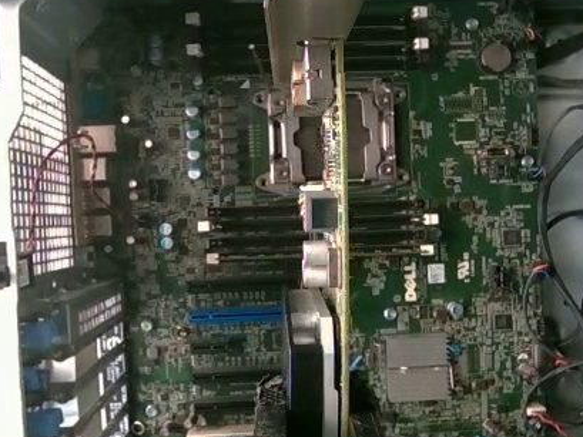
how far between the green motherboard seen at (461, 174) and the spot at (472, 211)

I get 1.0in.

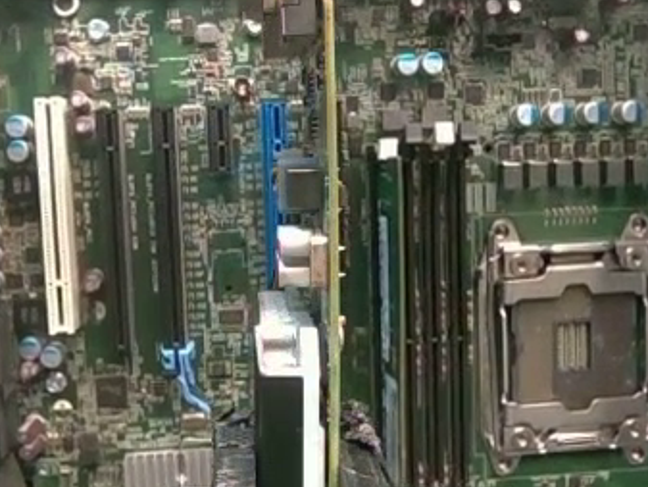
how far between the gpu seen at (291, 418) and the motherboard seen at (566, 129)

I get 8.5in.

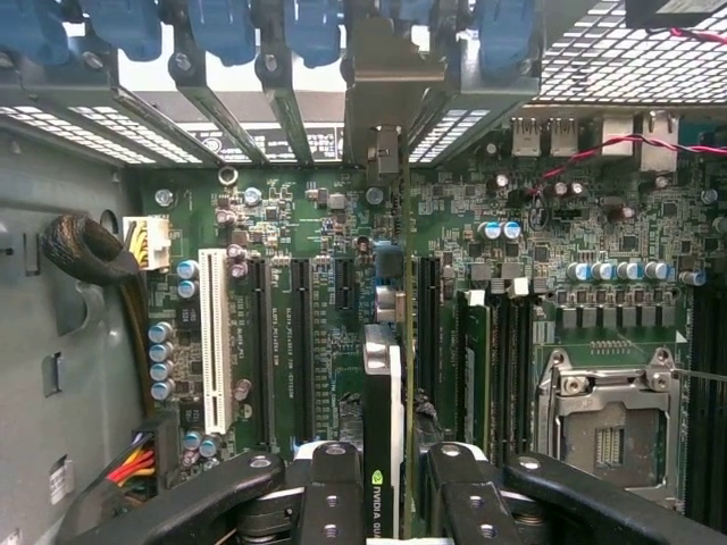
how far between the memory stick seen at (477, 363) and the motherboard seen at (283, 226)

I get 4.4in.

